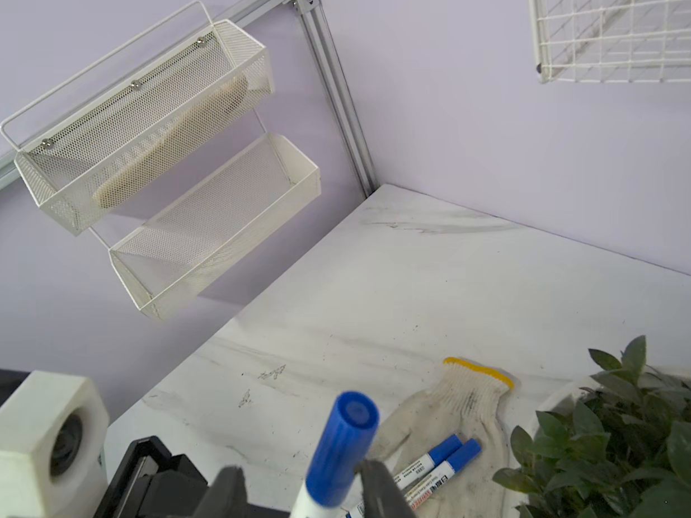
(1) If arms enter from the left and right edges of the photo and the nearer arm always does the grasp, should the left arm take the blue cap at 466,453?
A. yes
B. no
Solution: B. no
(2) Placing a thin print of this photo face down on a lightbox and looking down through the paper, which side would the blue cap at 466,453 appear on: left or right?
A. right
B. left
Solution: B. left
